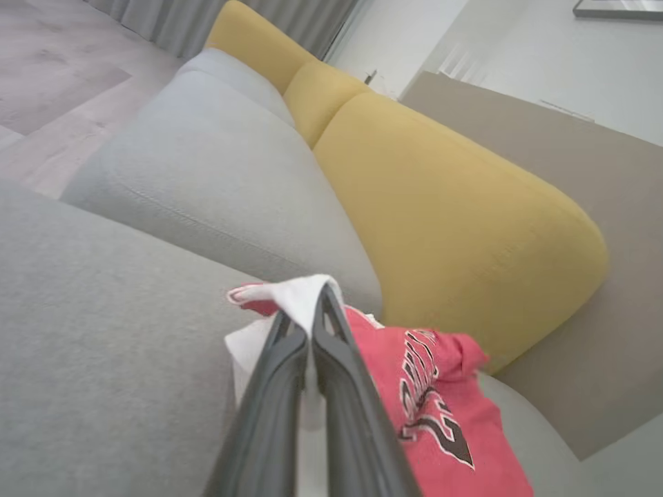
Q: please estimate depth for the surface at (505, 376)
A: Its depth is about 0.790 m.
Q: Estimate the real-world distance between the surface at (436, 101) and the yellow backrest at (452, 228).
A: Close to 1.049 m.
Q: Report the depth value at the surface at (436, 101).
A: 1.518 m or so.
Q: Depth check: is the surface at (179, 48) in front of the yellow backrest at (452, 228) from the camera's point of view? Yes or no?
A: No
Q: What is the distance between the camera and the surface at (566, 67)?
A: 1.373 m or so.
Q: Need depth of the surface at (26, 355) from the camera.
A: It's 0.163 m away.
